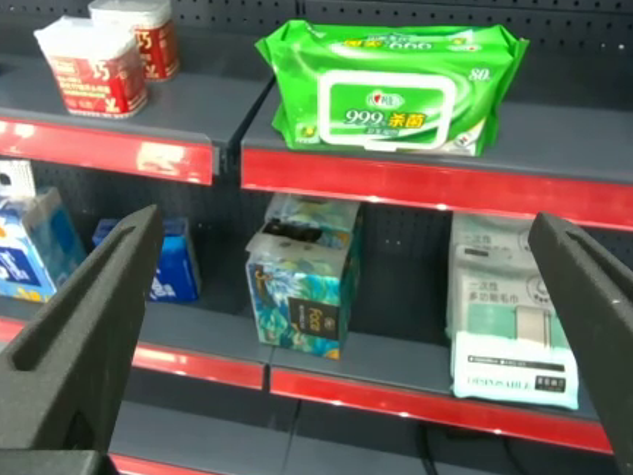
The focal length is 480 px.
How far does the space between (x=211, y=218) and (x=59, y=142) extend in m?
0.436

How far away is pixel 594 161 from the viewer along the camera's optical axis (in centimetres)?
45.3

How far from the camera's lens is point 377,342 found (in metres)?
0.766

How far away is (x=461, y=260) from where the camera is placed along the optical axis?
2.456ft

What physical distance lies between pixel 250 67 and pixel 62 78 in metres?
0.219

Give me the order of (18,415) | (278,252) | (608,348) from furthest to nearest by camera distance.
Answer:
(278,252) → (608,348) → (18,415)

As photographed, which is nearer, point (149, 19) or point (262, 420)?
point (149, 19)

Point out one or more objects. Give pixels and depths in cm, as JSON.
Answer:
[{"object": "flat green wet-wipe pack", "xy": [391, 85], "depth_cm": 40.5}]

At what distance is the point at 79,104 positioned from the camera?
49.4cm

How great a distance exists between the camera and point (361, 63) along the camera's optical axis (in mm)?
399

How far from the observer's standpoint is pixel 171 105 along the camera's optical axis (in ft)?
1.714

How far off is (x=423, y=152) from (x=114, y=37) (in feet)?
1.048

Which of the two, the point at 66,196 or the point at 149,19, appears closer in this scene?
the point at 149,19

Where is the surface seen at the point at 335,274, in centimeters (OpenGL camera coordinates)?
(2.5, -4.8, -62.5)

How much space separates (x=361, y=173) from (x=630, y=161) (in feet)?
0.830

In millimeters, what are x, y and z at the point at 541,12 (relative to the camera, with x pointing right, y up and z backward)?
(283, 282, -609)

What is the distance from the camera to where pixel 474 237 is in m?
0.778

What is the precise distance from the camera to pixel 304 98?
428 mm
